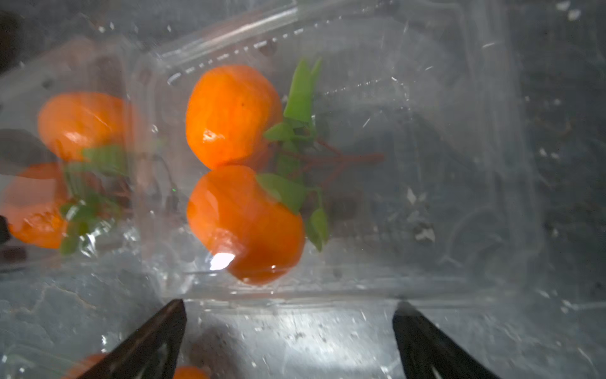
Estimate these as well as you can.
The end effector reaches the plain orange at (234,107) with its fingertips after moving 1.4 inches to the left, 2.9 inches up and 2.7 inches forward.
